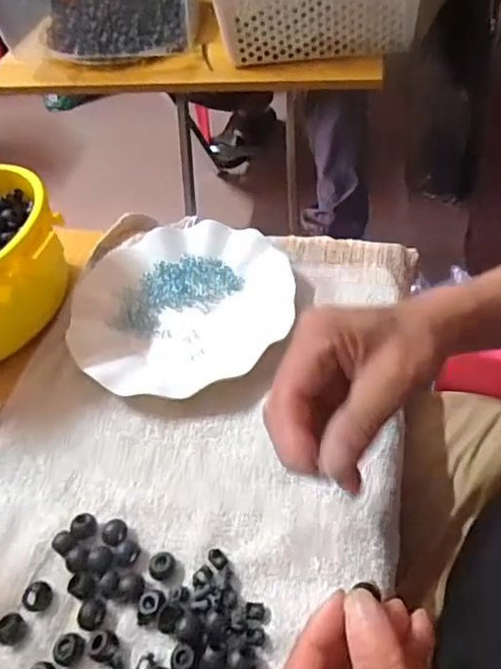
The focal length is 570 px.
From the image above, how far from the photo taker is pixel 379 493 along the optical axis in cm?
38.5

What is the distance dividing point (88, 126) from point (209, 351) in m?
1.547

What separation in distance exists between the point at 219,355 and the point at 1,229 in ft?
0.693

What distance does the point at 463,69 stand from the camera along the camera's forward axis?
0.779 meters

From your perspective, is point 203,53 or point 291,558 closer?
point 291,558

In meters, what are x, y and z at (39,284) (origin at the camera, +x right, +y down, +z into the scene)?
(-0.161, -0.043, 0.475)

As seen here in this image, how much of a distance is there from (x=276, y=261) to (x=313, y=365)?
0.730ft

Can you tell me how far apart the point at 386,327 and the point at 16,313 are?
303 millimetres

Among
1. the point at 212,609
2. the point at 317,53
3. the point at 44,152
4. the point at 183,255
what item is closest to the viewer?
the point at 212,609

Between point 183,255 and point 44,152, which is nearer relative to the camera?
point 183,255

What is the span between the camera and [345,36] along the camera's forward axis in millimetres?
763

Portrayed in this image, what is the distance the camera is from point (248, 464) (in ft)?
1.377

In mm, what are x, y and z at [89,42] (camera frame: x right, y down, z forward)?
(-246, -453, 874)

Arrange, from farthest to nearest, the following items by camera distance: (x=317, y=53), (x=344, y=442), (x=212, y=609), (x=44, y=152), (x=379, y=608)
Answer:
1. (x=44, y=152)
2. (x=317, y=53)
3. (x=212, y=609)
4. (x=344, y=442)
5. (x=379, y=608)

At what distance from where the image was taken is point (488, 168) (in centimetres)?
87.0

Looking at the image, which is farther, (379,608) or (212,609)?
(212,609)

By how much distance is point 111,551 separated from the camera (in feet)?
1.287

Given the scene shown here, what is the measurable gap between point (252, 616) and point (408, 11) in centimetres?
74.6

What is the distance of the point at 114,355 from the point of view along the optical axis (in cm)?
48.4

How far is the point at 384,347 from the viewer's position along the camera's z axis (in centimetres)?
30.6

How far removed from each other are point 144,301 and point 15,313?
0.325 feet

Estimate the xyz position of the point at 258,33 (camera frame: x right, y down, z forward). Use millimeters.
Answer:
(11, -411, 742)

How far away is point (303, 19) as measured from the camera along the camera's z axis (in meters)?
0.733
